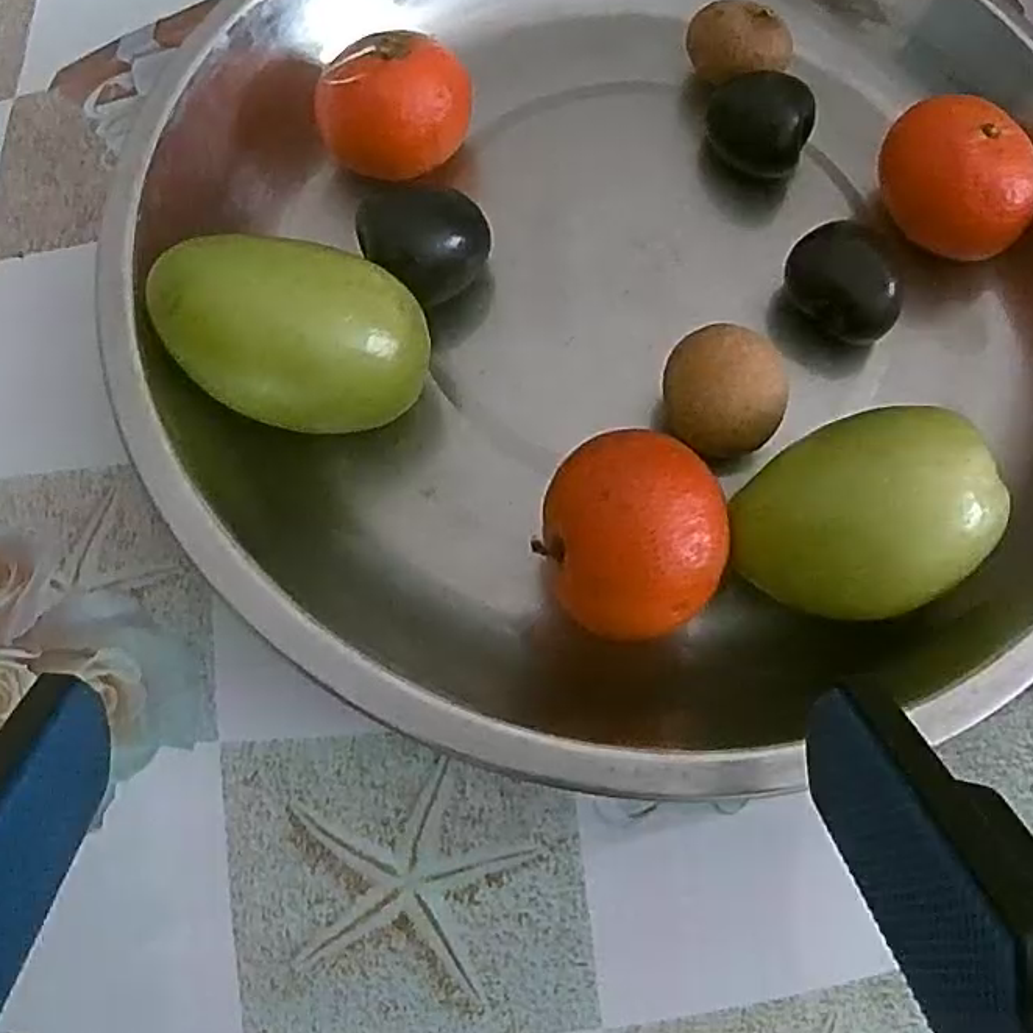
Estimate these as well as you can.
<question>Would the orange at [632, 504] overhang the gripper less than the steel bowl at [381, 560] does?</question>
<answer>Yes</answer>
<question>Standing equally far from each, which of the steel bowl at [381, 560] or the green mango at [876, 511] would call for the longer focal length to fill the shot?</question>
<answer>The green mango</answer>
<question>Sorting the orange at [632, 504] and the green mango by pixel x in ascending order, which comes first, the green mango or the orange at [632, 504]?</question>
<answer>The orange</answer>
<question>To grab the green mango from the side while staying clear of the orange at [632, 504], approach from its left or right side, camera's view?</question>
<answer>Right</answer>
